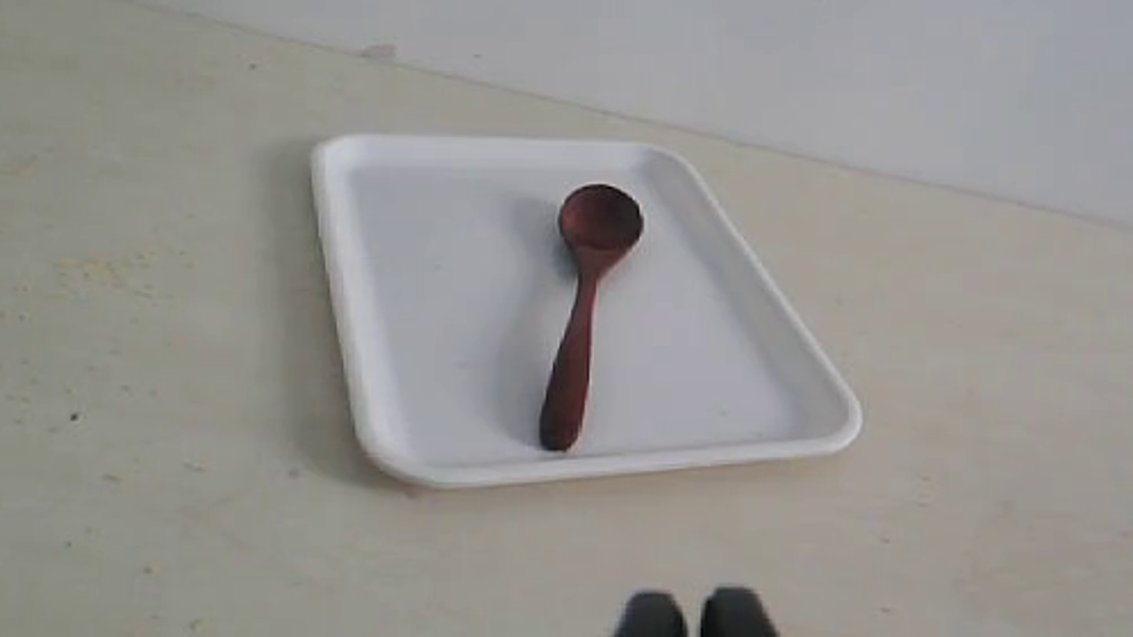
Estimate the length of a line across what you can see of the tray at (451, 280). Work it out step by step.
Physical size ≈ 19.5 cm
Edge pixels: (337, 317), (770, 279)
Apparent size = √((770 - 337)² + (317 - 279)²) = 435 px
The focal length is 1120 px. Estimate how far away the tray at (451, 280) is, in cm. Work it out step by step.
Depth = focal length · physical size / apparent size = 1120 · 19.5 / 435 = 50.2 cm
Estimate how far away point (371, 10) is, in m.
0.651
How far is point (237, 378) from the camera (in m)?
0.410
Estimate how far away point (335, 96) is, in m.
0.614
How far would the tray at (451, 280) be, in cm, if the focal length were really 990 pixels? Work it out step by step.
Depth = focal length · physical size / apparent size = 990 · 19.5 / 435 = 44.4 cm
